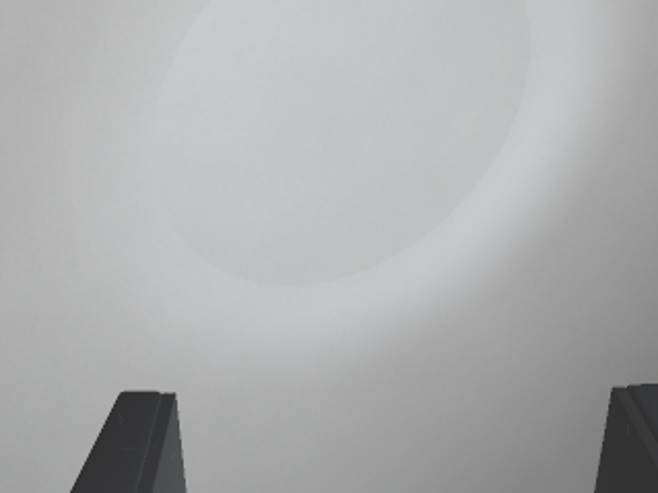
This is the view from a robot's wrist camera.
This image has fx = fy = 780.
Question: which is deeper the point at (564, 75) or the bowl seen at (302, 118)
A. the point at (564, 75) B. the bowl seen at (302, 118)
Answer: A. the point at (564, 75)

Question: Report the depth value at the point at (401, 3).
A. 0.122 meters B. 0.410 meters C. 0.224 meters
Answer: A. 0.122 meters

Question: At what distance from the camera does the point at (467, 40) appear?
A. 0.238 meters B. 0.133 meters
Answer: B. 0.133 meters

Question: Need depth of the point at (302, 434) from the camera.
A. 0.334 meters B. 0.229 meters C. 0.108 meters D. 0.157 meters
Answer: D. 0.157 meters

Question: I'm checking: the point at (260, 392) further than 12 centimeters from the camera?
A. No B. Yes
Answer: B. Yes

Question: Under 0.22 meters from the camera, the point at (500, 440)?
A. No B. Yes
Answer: B. Yes

